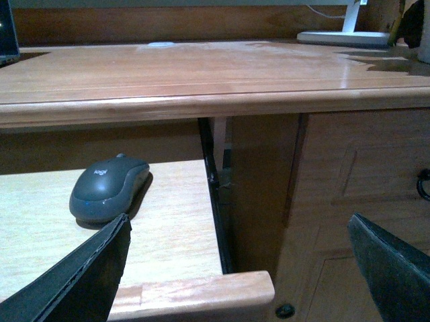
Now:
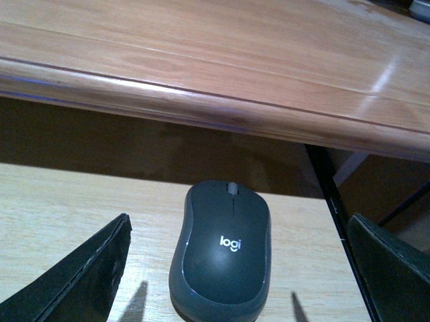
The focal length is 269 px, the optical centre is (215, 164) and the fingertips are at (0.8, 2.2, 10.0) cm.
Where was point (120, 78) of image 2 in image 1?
[40, 102]
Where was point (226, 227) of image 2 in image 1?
[101, 166]
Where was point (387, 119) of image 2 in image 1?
[206, 92]
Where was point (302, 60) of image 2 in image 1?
[167, 78]
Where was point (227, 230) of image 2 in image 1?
[101, 167]
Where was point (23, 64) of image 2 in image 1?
out of view
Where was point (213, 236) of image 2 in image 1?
[92, 171]
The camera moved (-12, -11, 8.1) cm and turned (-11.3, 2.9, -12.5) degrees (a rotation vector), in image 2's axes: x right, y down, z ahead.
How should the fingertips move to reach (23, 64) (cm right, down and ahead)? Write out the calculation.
Match in image 1: out of view, so can't triangulate
Estimated depth ≈ 14.3 cm
Right of the camera = (x - centre x) · depth / focal length = (23 - 215) · 14.3 / 269 = -10.2 cm
Down from the camera = (y - centre y) · depth / focal length = (64 - 164) · 14.3 / 269 = -5.3 cm
Offset = (right, down, depth) - fingertips = (-10.2, -5.3, 14.3) - (0.8, 2.2, 10.0) = (-11.0, -7.5, 4.3) cm
If I closed now, would that point be between the fingertips? no
